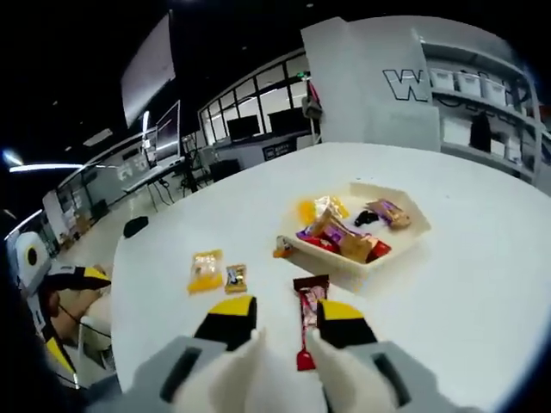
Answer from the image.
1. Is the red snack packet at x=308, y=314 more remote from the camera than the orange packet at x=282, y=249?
No.
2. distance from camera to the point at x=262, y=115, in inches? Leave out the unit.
150.4
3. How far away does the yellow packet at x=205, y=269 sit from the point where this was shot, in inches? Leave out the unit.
8.3
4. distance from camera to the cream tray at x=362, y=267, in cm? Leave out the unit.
15.2
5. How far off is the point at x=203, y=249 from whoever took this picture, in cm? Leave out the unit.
27.8
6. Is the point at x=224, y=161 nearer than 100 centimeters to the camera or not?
No.
